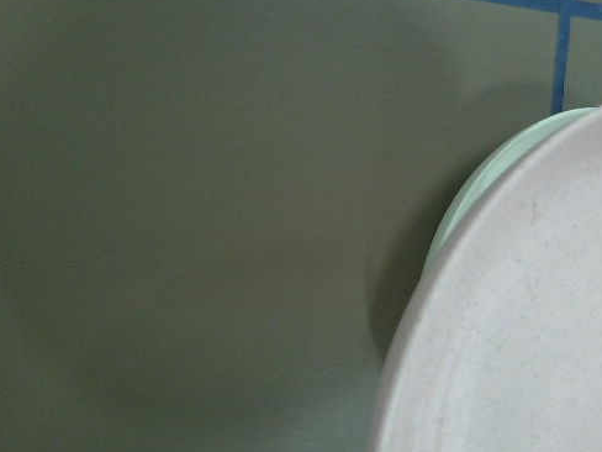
Q1. Is it the case that the spot at (93, 206) lies farther from the camera than the spot at (500, 0)? (yes/no)
A1. no

Q2. Am I right that the spot at (471, 22) is closer to the camera than the spot at (174, 119), or not? (yes/no)
A2. no

Q3. Depth to the spot at (43, 324), please. I need it in inches.
A3. about 9.9 inches

Q4. From the camera's point of view, is the spot at (0, 351) or the spot at (274, 313) farther away?
A4. the spot at (274, 313)

Q5. how far between the spot at (471, 22) and the spot at (274, 313)
I need it in inches.
A5. about 7.5 inches

